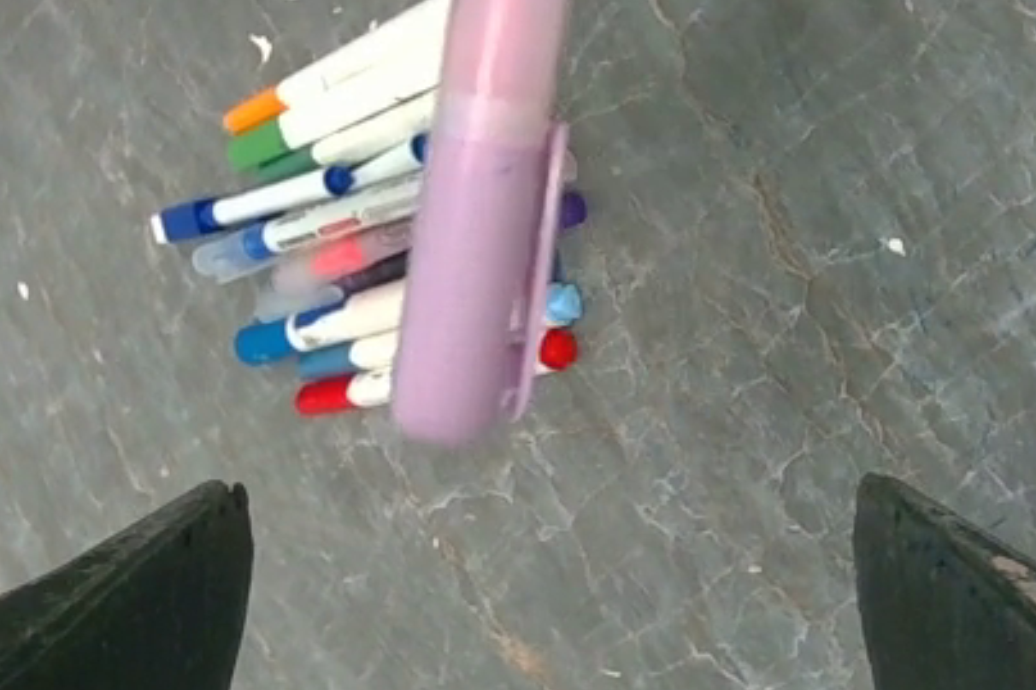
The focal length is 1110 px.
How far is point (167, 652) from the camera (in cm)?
11.6
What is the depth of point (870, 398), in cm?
29.5
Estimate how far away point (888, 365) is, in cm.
29.0
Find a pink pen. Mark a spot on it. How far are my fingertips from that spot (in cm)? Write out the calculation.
Where the fingertips would meet: at (548, 504), depth ≈ 14.9 cm
Pink pen: at (480, 234), depth ≈ 13.9 cm
Ahead = object depth - fingertip depth = 13.9 - 14.9 = -1.0 cm
Right of the fingertips ≈ -0.8 cm
Down from the fingertips ≈ -3.5 cm
Straight-line distance = √(ahead² + right² + down²) = √((-1.0)² + (-0.8)² + (-3.5)²) = 3.7 cm
